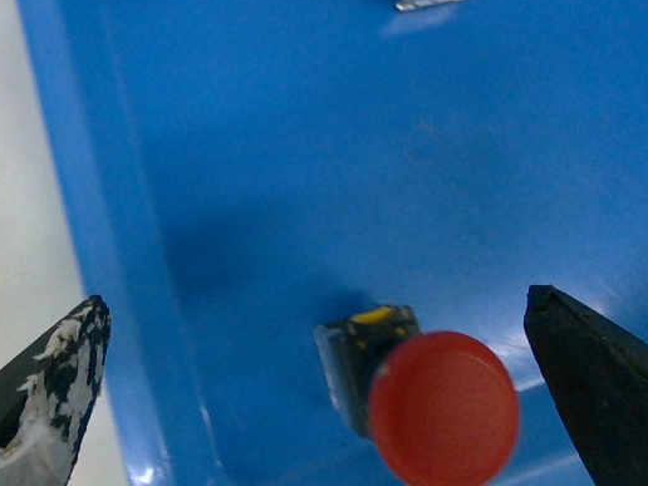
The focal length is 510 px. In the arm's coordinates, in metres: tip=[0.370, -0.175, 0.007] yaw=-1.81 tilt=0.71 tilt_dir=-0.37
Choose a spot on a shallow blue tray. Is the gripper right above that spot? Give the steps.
Shallow blue tray: pixel (67, 133)
Where the gripper would land: (278, 301)
Gap right in the image ≈ -0.070 m
Gap up in the image ≈ 0.057 m
Image right, in the arm's axes = (cos(yaw), sin(yaw)) = (cos(-1.81), sin(-1.81)) = (-0.237, -0.972)
Image up, in the arm's axes = (-sin(yaw), cos(yaw)) = (0.972, -0.237)
Move = gap right × image right + gap up × image up = -0.070 × (-0.237, -0.972) + 0.057 × (0.972, -0.237) = (0.072, 0.055) m
Goal = tip + move = (0.370, -0.175) + (0.072, 0.055) = (0.442, -0.120) m
Distance to move = √(0.072² + 0.055²) = 0.091 m
Lined up (within 0.02 m)? 0.091 ≥ 0.02, so no
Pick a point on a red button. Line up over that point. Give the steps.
Red button: pixel (443, 405)
Where the gripper would land: (278, 301)
Gap right in the image ≈ 0.030 m
Gap up in the image ≈ -0.022 m
Image right, in the arm's axes = (cos(yaw), sin(yaw)) = (cos(-1.81), sin(-1.81)) = (-0.237, -0.972)
Image up, in the arm's axes = (-sin(yaw), cos(yaw)) = (0.972, -0.237)
Move = gap right × image right + gap up × image up = 0.030 × (-0.237, -0.972) + (-0.022) × (0.972, -0.237) = (-0.028, -0.024) m
Goal = tip + move = (0.370, -0.175) + (-0.028, -0.024) = (0.342, -0.199) m
Distance to move = √((-0.028)² + (-0.024)²) = 0.037 m
Lined up before the move (within 0.02 m)? 0.037 ≥ 0.02, so no
